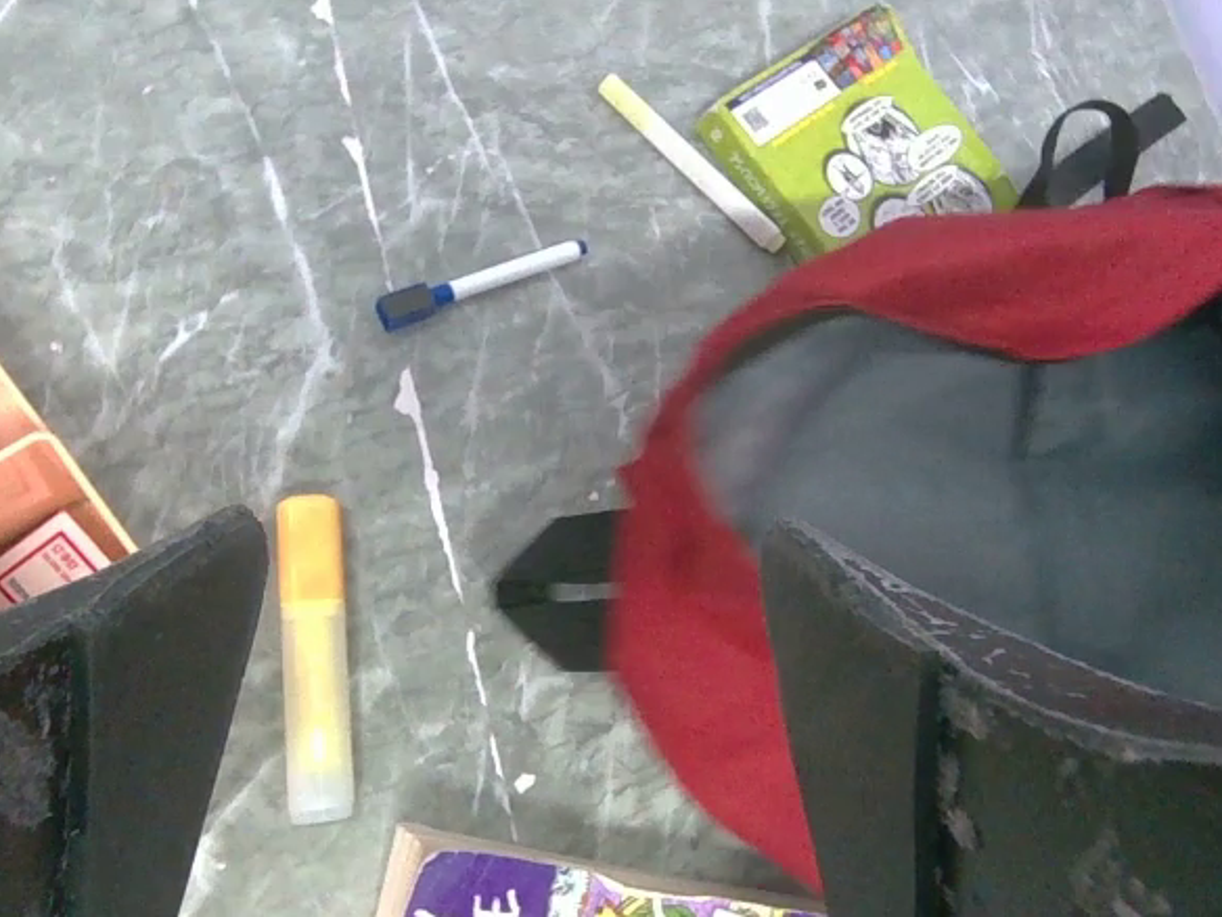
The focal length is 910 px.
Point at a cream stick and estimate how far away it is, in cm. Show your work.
Location: (689, 162)
Edges: (602, 79), (780, 248)
Span in the image = sqrt((780 - 602)**2 + (248 - 79)**2) = 245 px
Actual span ~ 12.4 cm
Depth = focal length * actual span / span in the image = 910 * 12.4 / 245 = 46.1 cm
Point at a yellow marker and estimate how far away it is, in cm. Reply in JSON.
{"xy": [312, 656], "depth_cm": 33.0}
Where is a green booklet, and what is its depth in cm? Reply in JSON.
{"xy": [854, 128], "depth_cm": 47.3}
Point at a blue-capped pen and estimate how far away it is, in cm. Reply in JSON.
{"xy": [478, 283], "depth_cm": 40.3}
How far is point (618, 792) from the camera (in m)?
0.37
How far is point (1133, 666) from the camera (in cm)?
35.7
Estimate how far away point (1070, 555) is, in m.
0.38
